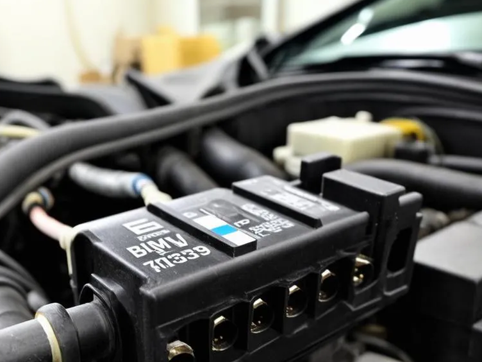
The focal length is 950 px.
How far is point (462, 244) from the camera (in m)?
0.592
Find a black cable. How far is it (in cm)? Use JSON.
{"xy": [139, 126], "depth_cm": 69.1}
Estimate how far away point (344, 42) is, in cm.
89.2
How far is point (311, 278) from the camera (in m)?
0.488
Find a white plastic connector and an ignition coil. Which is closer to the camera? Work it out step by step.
White plastic connector: at (338, 140), depth ≈ 69.3 cm
Ignition coil: at (217, 289), depth ≈ 45.0 cm
Comparison: 45.0 < 69.3
Closer: ignition coil
